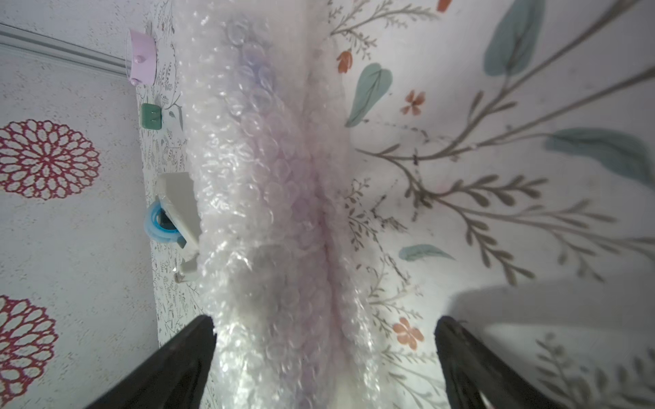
measured depth of the point at (228, 288): 10.4 cm
measured depth of the point at (541, 316): 7.8 cm
measured depth of the point at (424, 162): 10.2 cm
measured depth of the point at (249, 233): 10.7 cm
measured depth of the point at (584, 43): 6.8 cm
measured depth of the point at (152, 172): 50.1 cm
the point at (152, 172) distance from the point at (249, 233): 52.7 cm
